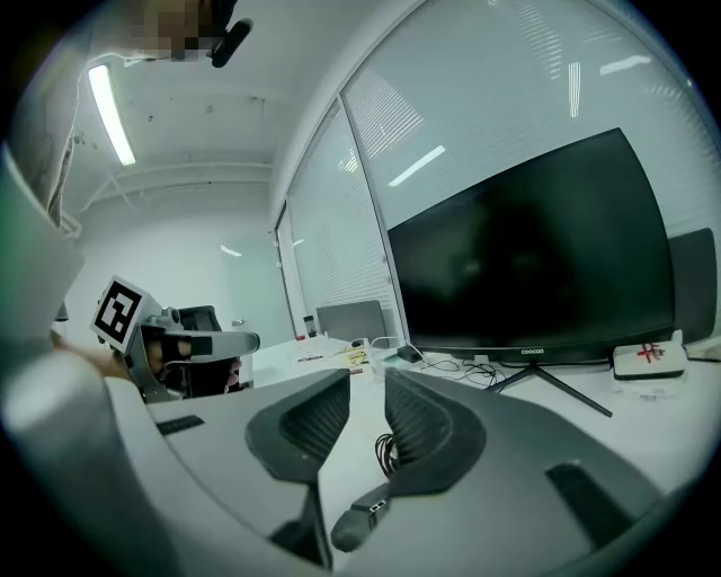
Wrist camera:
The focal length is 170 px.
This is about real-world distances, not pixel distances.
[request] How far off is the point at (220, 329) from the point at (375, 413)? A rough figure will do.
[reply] 84 cm
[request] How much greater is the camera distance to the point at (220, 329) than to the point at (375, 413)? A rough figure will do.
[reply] 35 cm
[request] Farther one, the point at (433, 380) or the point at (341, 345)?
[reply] the point at (341, 345)
